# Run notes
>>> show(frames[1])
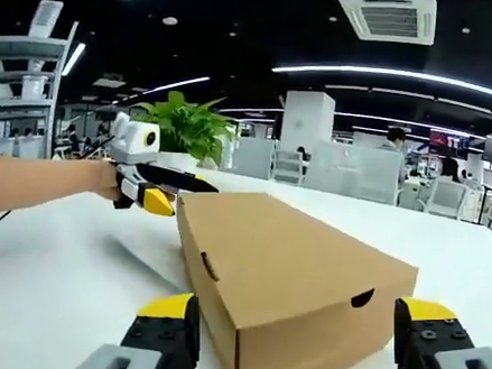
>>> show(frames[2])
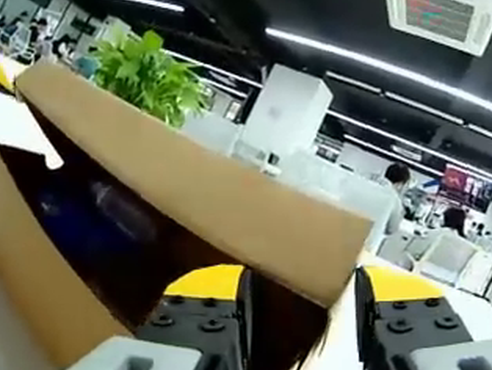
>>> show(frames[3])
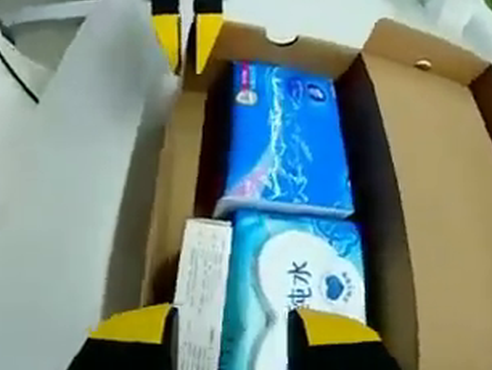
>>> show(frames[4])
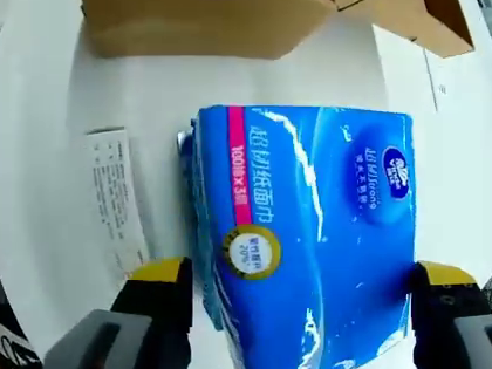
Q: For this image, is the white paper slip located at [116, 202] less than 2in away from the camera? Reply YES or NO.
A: NO
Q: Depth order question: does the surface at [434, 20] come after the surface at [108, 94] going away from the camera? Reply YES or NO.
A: NO
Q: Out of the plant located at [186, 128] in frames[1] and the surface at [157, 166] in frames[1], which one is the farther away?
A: the plant located at [186, 128] in frames[1]
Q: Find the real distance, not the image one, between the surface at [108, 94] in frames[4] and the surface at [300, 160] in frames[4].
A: 6.6in
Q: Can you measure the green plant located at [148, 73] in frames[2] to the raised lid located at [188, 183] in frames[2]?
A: 28.2in
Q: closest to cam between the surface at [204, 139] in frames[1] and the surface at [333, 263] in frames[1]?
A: the surface at [333, 263] in frames[1]
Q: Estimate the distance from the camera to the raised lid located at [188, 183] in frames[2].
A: 6.1in
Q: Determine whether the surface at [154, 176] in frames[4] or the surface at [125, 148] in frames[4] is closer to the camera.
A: the surface at [125, 148] in frames[4]
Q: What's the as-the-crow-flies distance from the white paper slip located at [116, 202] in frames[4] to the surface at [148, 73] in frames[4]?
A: 4.4in
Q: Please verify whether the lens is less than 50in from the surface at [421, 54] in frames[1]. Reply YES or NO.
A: NO
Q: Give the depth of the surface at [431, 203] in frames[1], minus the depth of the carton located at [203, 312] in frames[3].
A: 69.3in
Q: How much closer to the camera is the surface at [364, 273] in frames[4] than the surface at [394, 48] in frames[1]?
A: 91.0in
